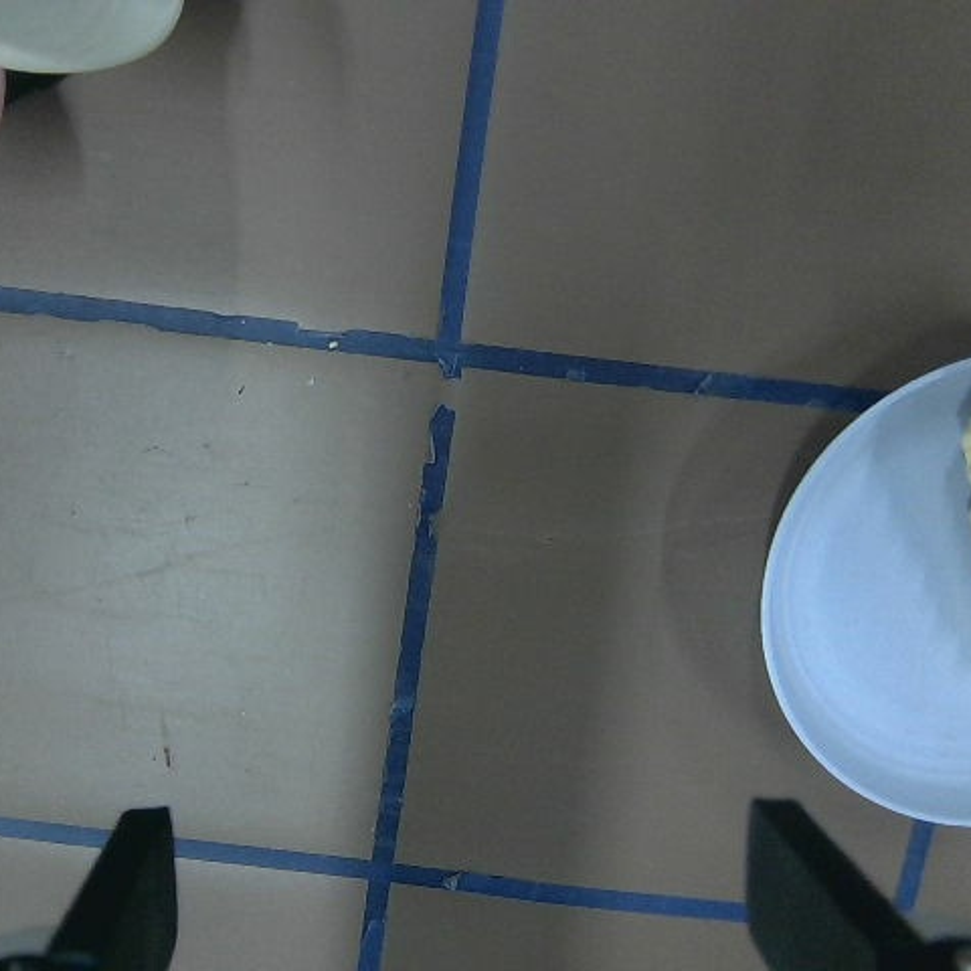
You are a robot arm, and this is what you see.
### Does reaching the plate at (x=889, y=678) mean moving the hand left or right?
right

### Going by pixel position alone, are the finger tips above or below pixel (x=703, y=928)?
above

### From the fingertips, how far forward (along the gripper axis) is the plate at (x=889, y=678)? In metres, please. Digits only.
0.241

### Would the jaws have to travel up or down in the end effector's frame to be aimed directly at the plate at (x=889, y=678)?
down

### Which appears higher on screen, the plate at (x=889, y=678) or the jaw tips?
the plate at (x=889, y=678)

